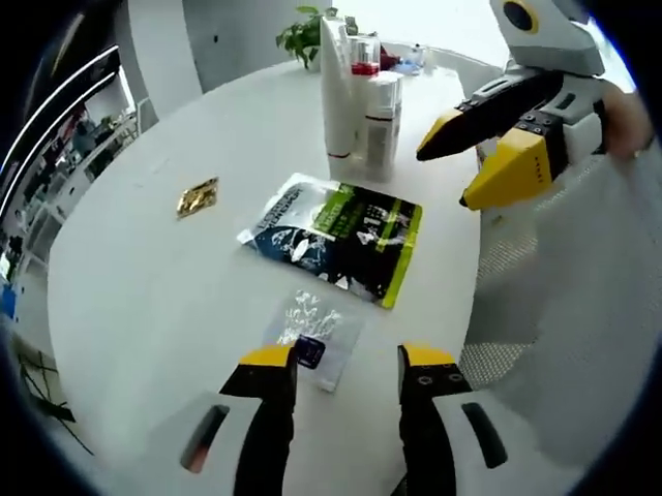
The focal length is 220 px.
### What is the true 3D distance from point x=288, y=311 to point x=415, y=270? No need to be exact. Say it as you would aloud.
Five inches.

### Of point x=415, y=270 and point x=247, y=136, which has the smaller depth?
Point x=415, y=270.

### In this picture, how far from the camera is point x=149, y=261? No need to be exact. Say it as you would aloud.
Eight inches.

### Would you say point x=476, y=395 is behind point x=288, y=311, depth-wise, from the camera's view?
Nope.

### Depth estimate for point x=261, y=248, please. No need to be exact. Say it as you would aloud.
Eight inches.

